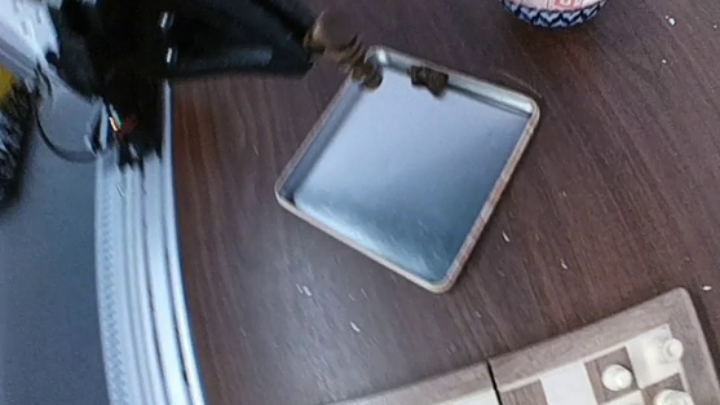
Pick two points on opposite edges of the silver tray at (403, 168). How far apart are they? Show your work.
True span ~ 17.2 cm
Edges: (356, 249), (452, 71)
Span in the image = sqrt((452 - 356)**2 + (249 - 71)**2) = 202 px
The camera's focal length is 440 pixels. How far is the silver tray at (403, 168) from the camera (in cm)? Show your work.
Distance = focal length * true span / span in the image = 440 * 17.2 / 202 = 37.5 cm
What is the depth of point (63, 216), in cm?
46.1
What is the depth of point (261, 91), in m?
0.425
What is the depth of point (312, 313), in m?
0.338
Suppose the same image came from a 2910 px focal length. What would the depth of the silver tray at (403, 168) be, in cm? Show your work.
Distance = focal length * true span / span in the image = 2910 * 17.2 / 202 = 247.8 cm
